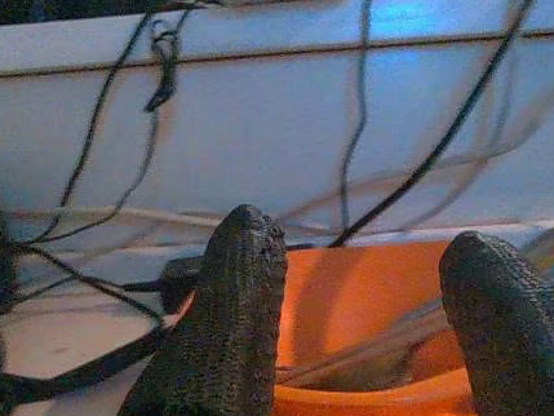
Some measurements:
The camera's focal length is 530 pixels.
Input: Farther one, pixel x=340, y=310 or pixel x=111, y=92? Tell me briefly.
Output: Between pixel x=340, y=310 and pixel x=111, y=92, the object deeper in the scene is pixel x=111, y=92.
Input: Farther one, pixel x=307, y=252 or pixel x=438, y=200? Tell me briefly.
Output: Between pixel x=307, y=252 and pixel x=438, y=200, the object deeper in the scene is pixel x=438, y=200.
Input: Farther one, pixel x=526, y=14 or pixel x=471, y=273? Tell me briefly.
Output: Between pixel x=526, y=14 and pixel x=471, y=273, the object deeper in the scene is pixel x=526, y=14.
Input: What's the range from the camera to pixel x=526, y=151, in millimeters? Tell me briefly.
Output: Measured from the camera, pixel x=526, y=151 is 432 millimetres away.
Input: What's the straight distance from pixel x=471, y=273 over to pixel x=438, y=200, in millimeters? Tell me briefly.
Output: The estimated distance from pixel x=438, y=200 to pixel x=471, y=273 is 380 millimetres.
